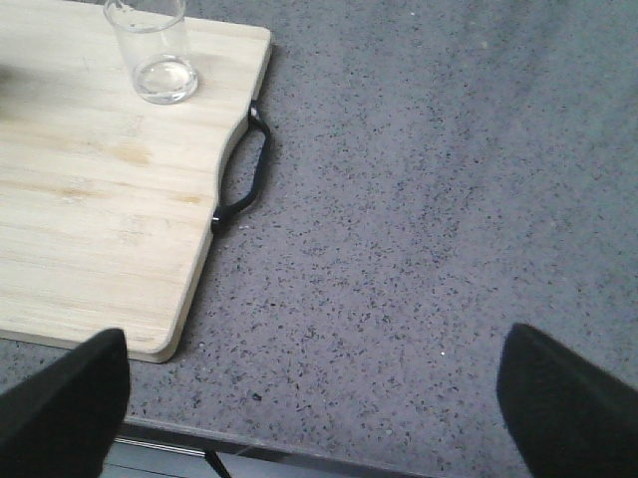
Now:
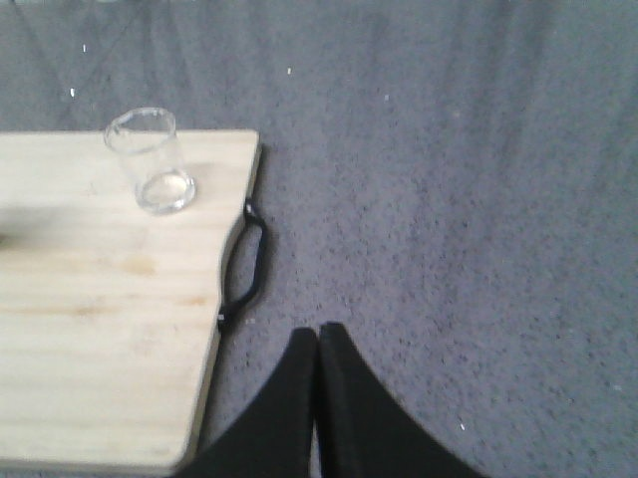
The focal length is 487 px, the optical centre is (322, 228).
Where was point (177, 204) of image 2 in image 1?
[177, 95]
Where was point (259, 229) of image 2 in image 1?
[262, 135]
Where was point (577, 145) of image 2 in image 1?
[602, 96]
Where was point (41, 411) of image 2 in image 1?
[21, 286]
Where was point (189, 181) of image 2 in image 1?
[192, 72]
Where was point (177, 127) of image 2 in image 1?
[185, 11]
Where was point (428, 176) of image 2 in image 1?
[445, 105]
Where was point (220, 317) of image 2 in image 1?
[214, 218]
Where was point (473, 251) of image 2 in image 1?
[479, 188]
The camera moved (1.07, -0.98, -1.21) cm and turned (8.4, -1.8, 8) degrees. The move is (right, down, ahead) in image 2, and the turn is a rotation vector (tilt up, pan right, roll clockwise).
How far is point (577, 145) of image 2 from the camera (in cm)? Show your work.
Match in image 1: (602, 96)
Lens distortion: small
Without the rotation = (602, 96) rotated by (-8.4, 1.8, -8) degrees = (597, 131)
Shift in x = 597 − 577 = 20 px
Pixels from centre = 597 − 322 = 275 px
Depth = (focal length × move right − pixels from centre × move ahead) ÷ shift = (487 × 1.07 − 275 × (-1.21)) ÷ 20 = (521.09 − (-332.75)) ÷ 20 = 853.84 ÷ 20 = 42.7 cm
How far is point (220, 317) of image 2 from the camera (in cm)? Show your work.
Match in image 1: (214, 218)
Lens distortion: small
Without the rotation = (214, 218) rotated by (-8.4, 1.8, -8) degrees = (234, 304)
Shift in x = 234 − 220 = 14 px
Pixels from centre = 234 − 322 = -88 px
Depth = (focal length × move right − pixels from centre × move ahead) ÷ shift = (487 × 1.07 − (-88) × (-1.21)) ÷ 14 = (521.09 − 106.48) ÷ 14 = 414.61 ÷ 14 = 29.6 cm
